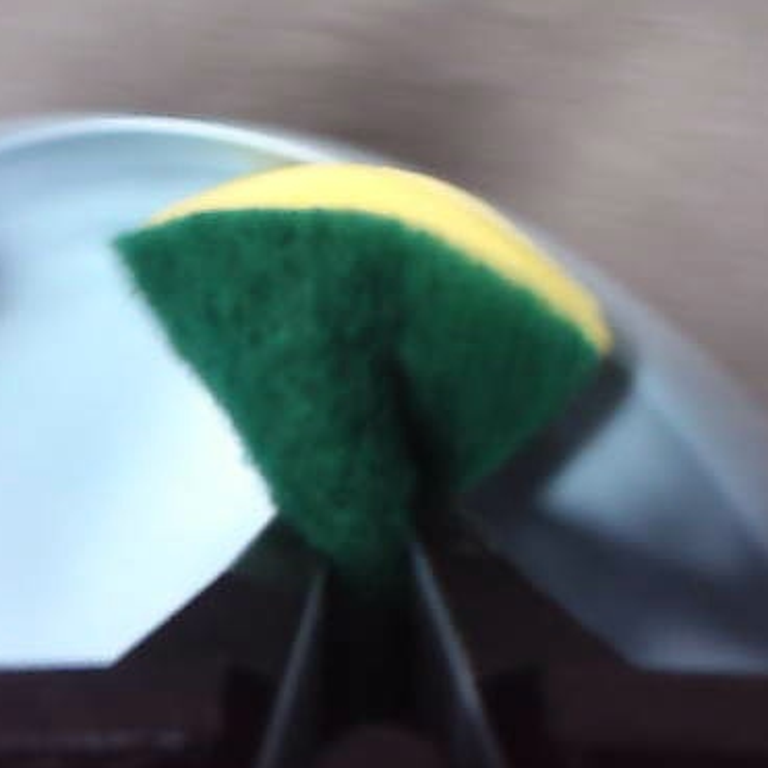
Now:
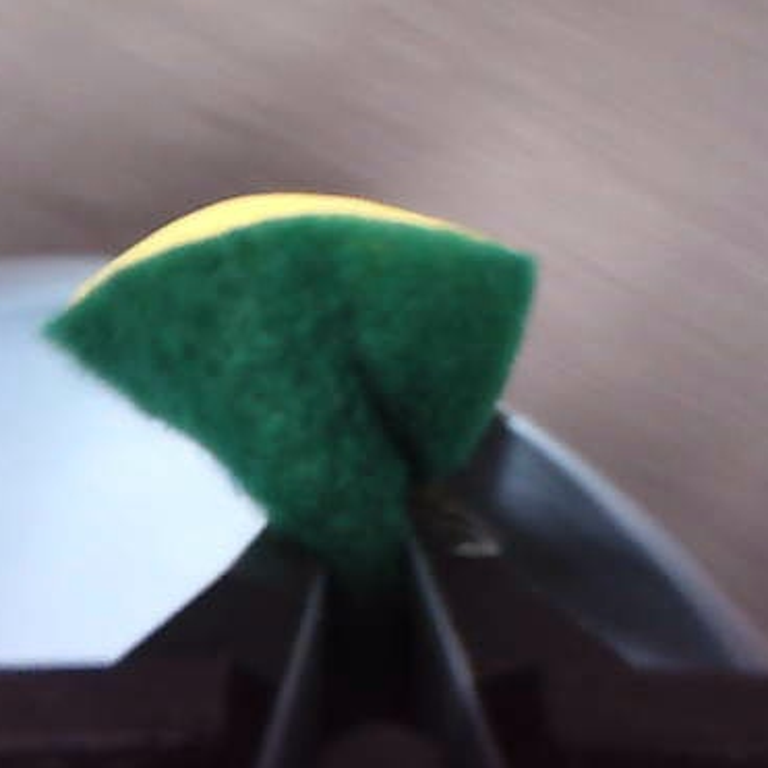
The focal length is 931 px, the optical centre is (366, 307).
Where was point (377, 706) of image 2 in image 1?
on the gripper
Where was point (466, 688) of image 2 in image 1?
on the gripper
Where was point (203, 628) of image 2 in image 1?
on the gripper
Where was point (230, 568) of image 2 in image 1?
on the gripper
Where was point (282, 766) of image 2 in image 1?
on the gripper
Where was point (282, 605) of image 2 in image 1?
on the gripper
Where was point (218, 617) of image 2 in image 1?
on the gripper
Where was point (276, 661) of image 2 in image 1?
on the gripper
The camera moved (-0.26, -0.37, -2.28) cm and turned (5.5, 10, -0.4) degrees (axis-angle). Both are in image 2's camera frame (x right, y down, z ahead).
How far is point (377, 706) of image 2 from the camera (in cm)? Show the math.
Match in image 1: it moves with the camera, so can't triangulate
Depth ≈ 10.7 cm
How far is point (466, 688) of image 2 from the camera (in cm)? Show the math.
Match in image 1: it moves with the camera, so can't triangulate
Depth ≈ 7.5 cm
